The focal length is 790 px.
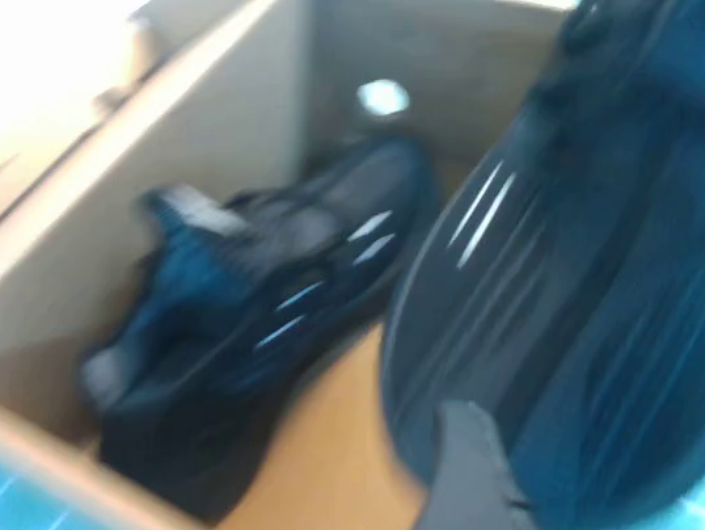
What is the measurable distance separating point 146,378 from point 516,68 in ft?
0.844

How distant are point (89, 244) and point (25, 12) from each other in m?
0.242

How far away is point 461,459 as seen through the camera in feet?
0.308

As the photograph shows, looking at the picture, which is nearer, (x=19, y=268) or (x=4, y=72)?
(x=19, y=268)

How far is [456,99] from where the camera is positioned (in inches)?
19.04

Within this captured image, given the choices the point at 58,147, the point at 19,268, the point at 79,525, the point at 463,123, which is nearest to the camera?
the point at 19,268

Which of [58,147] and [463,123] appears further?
[58,147]

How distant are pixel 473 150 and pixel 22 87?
1.020ft

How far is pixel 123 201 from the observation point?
0.390 metres

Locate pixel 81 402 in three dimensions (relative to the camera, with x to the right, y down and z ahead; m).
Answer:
(-0.141, 0.072, 0.409)

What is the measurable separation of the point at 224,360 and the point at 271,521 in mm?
88

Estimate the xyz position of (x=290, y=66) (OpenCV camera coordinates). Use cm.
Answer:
(-3.7, -11.8, 47.5)

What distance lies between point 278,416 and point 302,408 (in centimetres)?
1.5

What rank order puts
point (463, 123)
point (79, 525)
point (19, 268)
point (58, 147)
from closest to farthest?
point (19, 268)
point (79, 525)
point (463, 123)
point (58, 147)

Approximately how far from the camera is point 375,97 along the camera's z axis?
52.3 cm

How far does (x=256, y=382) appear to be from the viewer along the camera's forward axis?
0.372 meters

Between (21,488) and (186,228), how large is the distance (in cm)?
17.5

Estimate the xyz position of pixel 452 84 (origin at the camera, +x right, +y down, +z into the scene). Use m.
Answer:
(0.060, -0.107, 0.478)

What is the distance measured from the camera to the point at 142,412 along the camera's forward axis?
0.327m

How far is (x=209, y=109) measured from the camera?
42.4cm

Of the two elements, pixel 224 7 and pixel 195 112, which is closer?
pixel 195 112

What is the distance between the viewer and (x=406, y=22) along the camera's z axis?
465mm

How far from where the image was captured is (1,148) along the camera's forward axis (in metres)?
0.547
